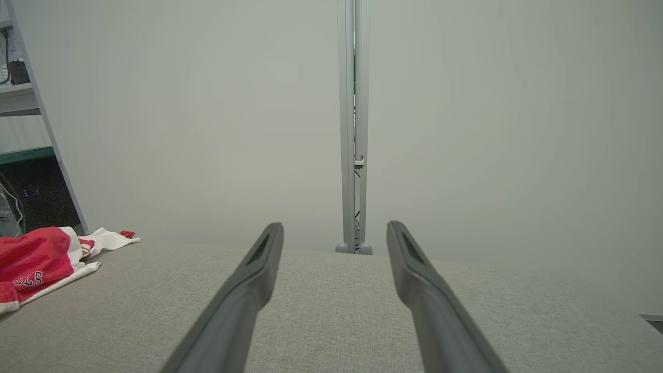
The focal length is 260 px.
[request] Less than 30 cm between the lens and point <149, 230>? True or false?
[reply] false
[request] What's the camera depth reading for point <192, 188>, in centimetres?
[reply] 77
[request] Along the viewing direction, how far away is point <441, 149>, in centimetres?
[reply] 62
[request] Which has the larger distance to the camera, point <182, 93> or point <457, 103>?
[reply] point <182, 93>
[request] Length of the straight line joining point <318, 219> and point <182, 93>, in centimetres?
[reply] 50
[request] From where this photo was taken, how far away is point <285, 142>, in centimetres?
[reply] 68
